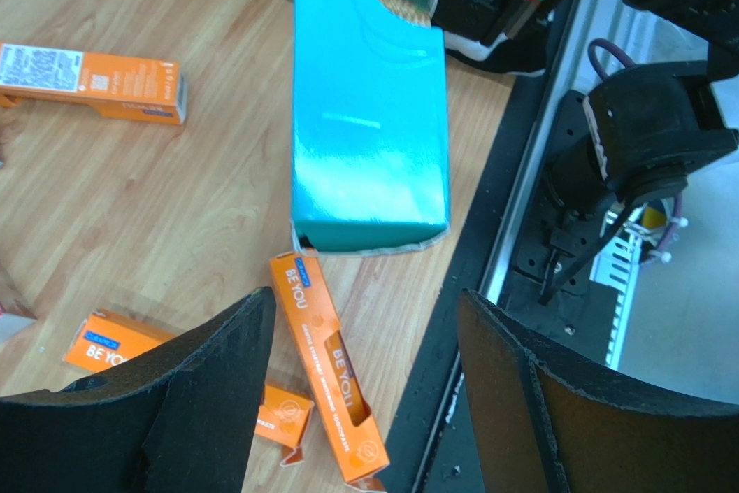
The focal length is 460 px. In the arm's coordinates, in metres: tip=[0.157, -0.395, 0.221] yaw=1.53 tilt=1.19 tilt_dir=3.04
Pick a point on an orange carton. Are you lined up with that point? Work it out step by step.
Orange carton: at (329, 373)
Where the gripper would land if lowered vertically: (326, 349)
Gap right in the picture: about 0.003 m
Gap up in the picture: about -0.016 m
Picture right, in the arm's axes = (cos(yaw), sin(yaw)) = (cos(1.53), sin(1.53)) = (0.041, 0.999)
Picture up, in the arm's axes = (-sin(yaw), cos(yaw)) = (-0.999, 0.041)
Move = gap right * picture right + gap up * picture up = 0.003 * (0.041, 0.999) + (-0.016) * (-0.999, 0.041) = (0.016, 0.002) m
New position = tip + move = (0.157, -0.395) + (0.016, 0.002) = (0.173, -0.393) m
Distance to move = sqrt(0.016^2 + 0.002^2) = 0.016 m
Lined up (within 0.02 m)? 0.016 < 0.02, so yes
